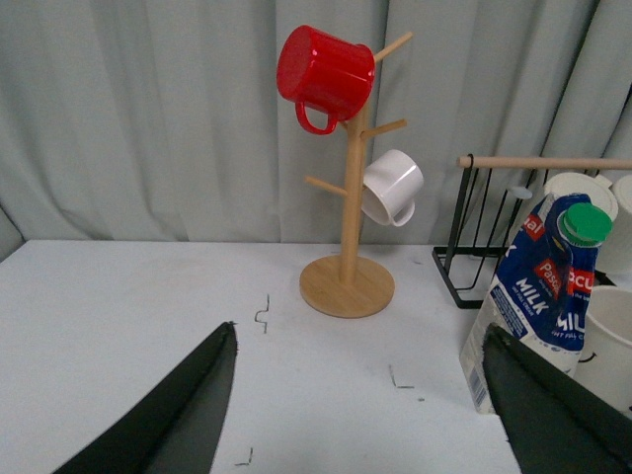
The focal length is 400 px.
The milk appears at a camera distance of 330 mm.
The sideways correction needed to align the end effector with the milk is 179 mm to the right.
